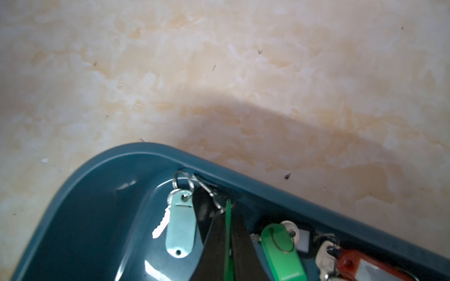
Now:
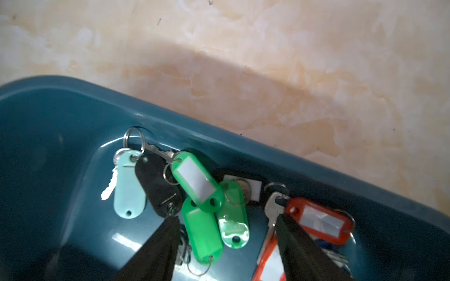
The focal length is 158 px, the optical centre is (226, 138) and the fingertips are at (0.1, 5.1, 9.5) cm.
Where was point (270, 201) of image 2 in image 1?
[321, 252]
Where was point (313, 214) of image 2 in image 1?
[370, 270]
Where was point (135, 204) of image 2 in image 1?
[184, 243]
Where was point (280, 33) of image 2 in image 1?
[326, 79]
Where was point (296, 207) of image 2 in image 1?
[350, 260]
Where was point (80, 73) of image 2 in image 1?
[143, 111]
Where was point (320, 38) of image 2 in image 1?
[366, 83]
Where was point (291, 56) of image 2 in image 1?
[338, 100]
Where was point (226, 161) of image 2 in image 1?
[274, 209]
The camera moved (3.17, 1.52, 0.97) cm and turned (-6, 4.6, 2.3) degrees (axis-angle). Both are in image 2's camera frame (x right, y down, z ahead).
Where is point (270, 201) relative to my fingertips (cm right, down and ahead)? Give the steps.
Same point in image 1: (321, 252)
Lens distortion: small
Without the rotation = (321, 252) rotated by (6, -4.6, -2.3) degrees = (303, 221)
Shift in x = 303 − 270 = 33 px
Pixels from centre = 303 − 226 = 77 px
Depth = (focal length × move right − pixels from centre × move ahead) / shift = (158 × 3.17 − 77 × 0.97) / 33 = (500.86 − 74.69) / 33 = 426.17 / 33 = 12.9 cm
Right of the camera ≈ 3.6 cm
Down from the camera ≈ 4.9 cm
Offset = (right, down, depth) − fingertips = (3.6, 4.9, 12.9) − (0.1, 5.1, 9.5) = (3.5, -0.2, 3.4) cm
Between the fingers? no
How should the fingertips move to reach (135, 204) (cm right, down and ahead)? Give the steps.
Same point in image 1: (184, 243)
Lens distortion: small
Without the rotation = (184, 243) rotated by (6, -4.6, -2.3) degrees = (177, 224)
Shift in x = 177 − 135 = 42 px
Pixels from centre = 177 − 226 = -49 px
Depth = (focal length × move right − pixels from centre × move ahead) / shift = (158 × 3.17 − (-49) × 0.97) / 42 = (500.86 − (-47.53)) / 42 = 548.39 / 42 = 13.1 cm
Right of the camera ≈ -7.6 cm
Down from the camera ≈ 5.1 cm
Offset = (right, down, depth) − fingertips = (-7.6, 5.1, 13.1) − (0.1, 5.1, 9.5) = (-7.7, 0.0, 3.6) cm
Between the fingers? no
